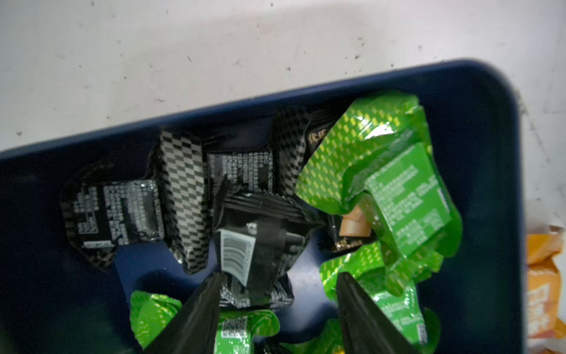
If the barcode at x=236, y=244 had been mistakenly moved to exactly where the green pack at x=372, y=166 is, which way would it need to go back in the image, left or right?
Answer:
left
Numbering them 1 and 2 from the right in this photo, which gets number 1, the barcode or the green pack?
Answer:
the green pack
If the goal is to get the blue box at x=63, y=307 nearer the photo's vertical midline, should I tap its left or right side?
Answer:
left
